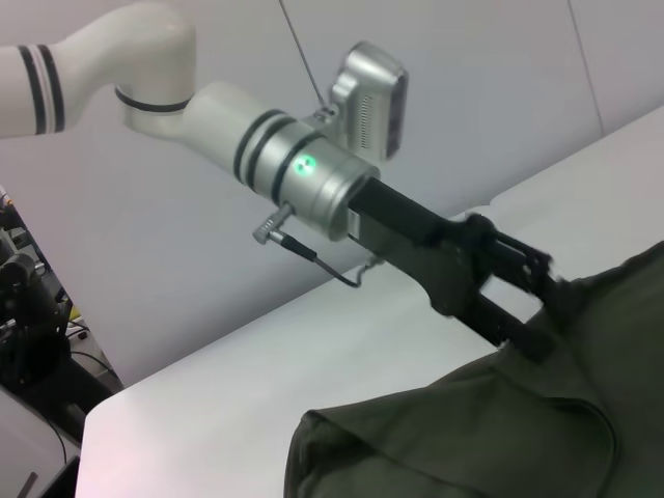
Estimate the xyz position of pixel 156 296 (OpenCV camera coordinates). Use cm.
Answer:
(-24.4, 6.1, 84.7)

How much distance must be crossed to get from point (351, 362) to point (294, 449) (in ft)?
0.528

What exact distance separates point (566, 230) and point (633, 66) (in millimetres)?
391

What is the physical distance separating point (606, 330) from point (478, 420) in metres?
0.130

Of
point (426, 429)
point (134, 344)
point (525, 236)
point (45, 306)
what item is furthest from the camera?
point (45, 306)

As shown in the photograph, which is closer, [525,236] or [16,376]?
[525,236]

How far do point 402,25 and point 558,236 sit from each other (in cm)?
35.0

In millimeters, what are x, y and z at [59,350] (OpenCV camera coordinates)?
(-782, 280, 1783)

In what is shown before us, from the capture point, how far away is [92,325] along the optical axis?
2.742 feet

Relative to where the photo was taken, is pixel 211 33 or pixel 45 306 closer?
pixel 211 33

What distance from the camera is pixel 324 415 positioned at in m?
0.489

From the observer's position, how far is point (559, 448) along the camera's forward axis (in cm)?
40.6

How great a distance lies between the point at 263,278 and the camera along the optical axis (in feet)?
2.912

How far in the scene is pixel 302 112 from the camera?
0.834 m

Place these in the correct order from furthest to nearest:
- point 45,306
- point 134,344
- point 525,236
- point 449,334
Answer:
1. point 45,306
2. point 134,344
3. point 525,236
4. point 449,334

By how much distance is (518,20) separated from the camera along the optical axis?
878mm

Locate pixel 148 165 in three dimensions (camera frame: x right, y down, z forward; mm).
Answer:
(-239, -108, 799)

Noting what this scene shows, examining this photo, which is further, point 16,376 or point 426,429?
point 16,376

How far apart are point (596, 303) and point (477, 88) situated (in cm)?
44.5

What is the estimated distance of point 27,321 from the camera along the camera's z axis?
1626mm

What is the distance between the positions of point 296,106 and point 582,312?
1.518 feet

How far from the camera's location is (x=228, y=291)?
0.877 metres

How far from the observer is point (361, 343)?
0.670m
